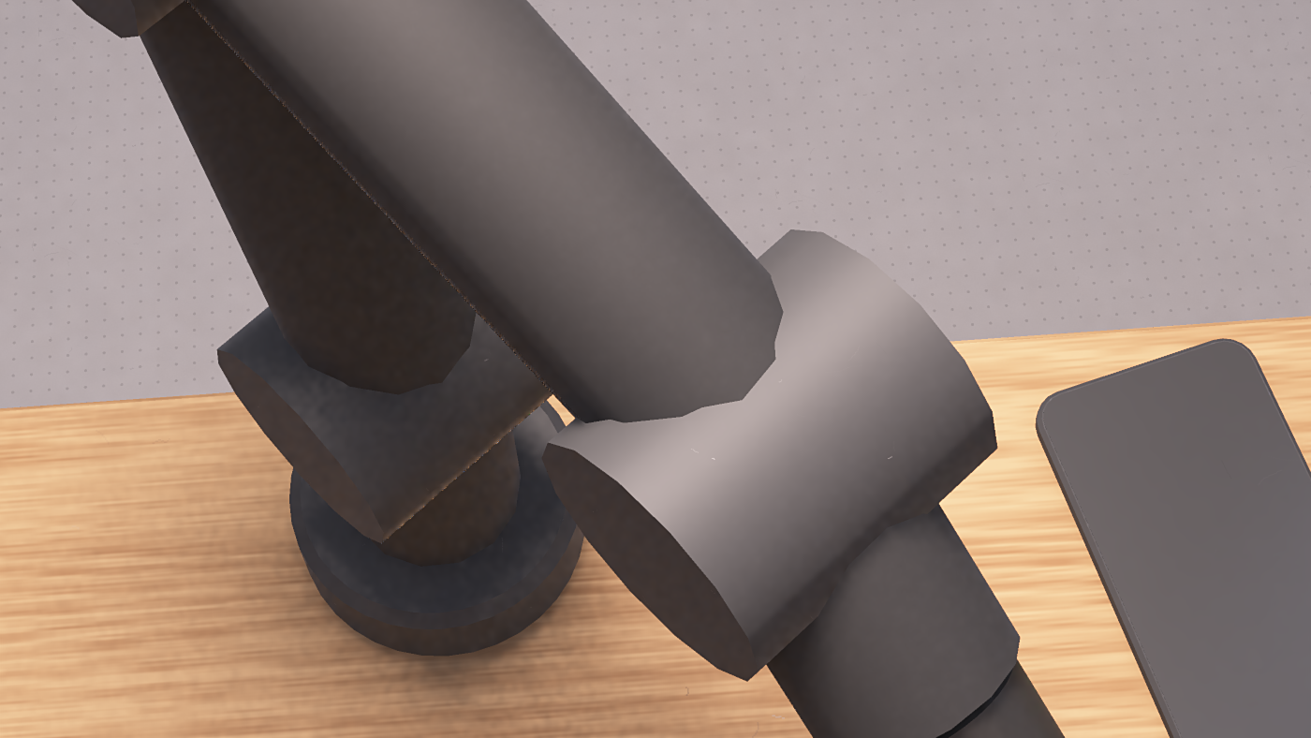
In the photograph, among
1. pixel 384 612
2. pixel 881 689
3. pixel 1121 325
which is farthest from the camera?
pixel 1121 325

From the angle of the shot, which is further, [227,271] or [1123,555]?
[227,271]

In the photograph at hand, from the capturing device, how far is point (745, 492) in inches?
23.15

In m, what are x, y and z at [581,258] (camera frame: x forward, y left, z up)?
(0.582, 0.016, 0.024)

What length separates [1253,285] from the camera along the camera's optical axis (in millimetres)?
1759

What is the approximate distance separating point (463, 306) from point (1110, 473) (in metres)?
0.259

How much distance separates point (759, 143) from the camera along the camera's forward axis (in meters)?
1.808

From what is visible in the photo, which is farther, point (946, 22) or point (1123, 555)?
point (946, 22)

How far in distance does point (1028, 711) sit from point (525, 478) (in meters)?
0.267

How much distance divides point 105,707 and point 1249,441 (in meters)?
0.382

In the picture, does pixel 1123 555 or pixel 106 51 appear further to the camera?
pixel 106 51

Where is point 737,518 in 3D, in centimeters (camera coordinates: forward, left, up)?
(58.7, -1.8, -3.2)

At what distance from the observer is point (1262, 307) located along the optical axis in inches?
69.01

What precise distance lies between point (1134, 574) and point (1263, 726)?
0.063 meters

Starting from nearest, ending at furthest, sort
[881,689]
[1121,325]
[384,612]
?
1. [881,689]
2. [384,612]
3. [1121,325]

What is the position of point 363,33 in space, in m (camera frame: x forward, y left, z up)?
(0.565, 0.061, 0.070)

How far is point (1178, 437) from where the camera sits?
0.894 metres

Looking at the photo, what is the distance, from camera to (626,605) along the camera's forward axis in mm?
883

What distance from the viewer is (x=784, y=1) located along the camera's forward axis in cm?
185.2

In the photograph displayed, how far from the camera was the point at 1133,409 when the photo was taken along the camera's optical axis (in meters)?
0.899

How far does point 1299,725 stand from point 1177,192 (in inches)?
38.23

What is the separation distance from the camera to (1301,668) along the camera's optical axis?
86.2 cm

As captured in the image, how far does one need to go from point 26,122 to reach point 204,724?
1.034 metres
